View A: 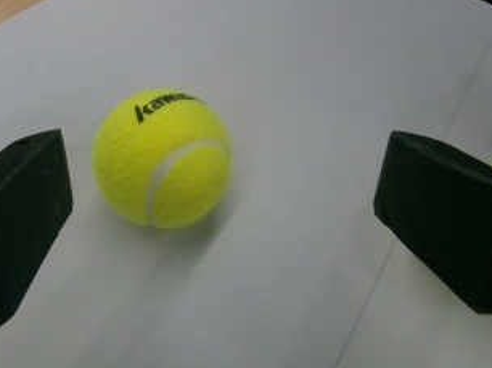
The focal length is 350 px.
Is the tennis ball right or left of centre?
left
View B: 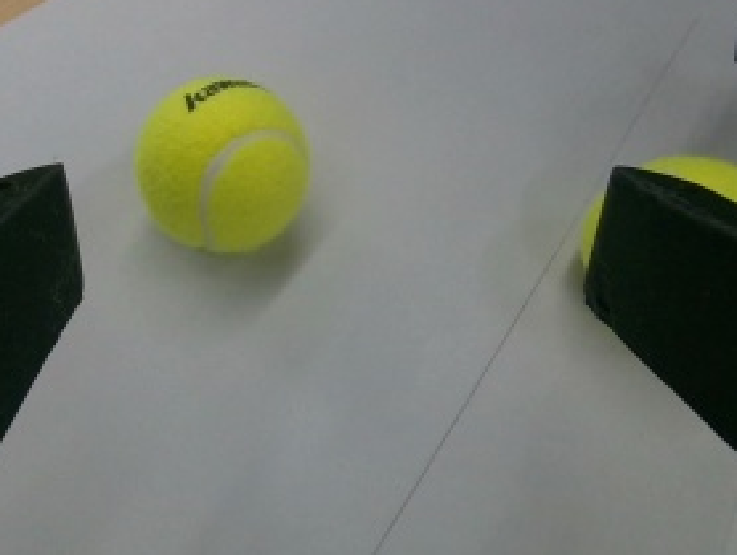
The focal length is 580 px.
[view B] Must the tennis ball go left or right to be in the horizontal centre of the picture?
right
